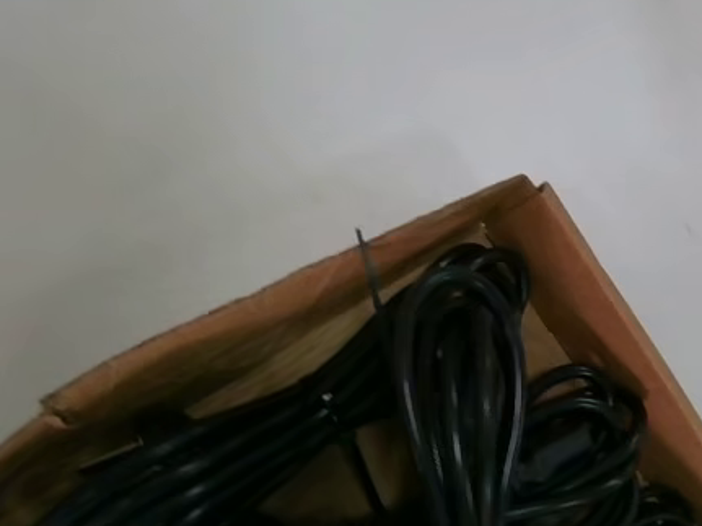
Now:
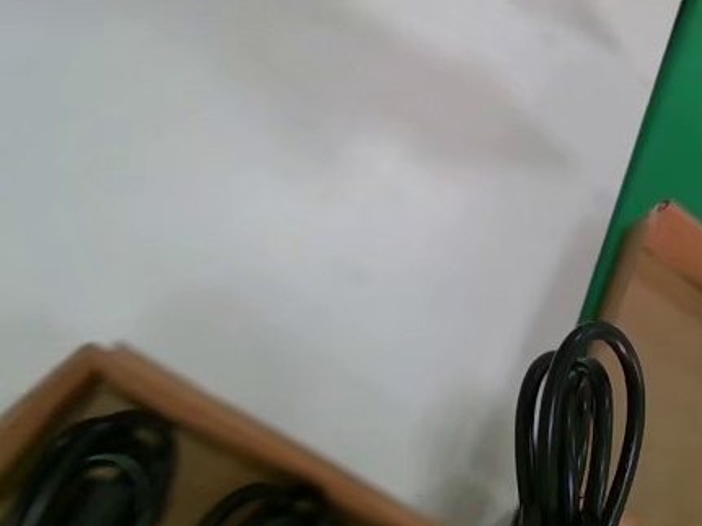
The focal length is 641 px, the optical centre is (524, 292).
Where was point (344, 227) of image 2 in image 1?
[691, 182]
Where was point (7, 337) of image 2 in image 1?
[427, 154]
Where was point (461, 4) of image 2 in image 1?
out of view
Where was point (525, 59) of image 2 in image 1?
out of view
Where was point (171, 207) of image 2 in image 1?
[569, 102]
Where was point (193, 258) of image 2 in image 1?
[572, 152]
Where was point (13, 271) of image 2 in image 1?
[447, 101]
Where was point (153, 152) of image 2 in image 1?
[569, 49]
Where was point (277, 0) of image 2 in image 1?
out of view
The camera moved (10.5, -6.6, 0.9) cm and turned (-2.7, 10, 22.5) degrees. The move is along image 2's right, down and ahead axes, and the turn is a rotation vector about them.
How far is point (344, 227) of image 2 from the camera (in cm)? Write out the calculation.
Same point in image 1: (691, 182)
Lens distortion: small
Corrected for the turn = (691, 182) rotated by (2.7, -10, -22.5) degrees = (520, 121)
Disparity in x = 520 - 344 = 176 px
Pixels from centre = 520 - 524 = -4 px
Depth = (focal length * move right - pixels from centre * move ahead) / disparity = (641 * 10.5 - (-4) * 0.9) / 176 = (6730.5 - (-3.6)) / 176 = 6734.1 / 176 = 38.3 cm
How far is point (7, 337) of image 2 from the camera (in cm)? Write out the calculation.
Same point in image 1: (427, 154)
Lens distortion: too large to triangulate
Depth by eye: about 27.4 cm
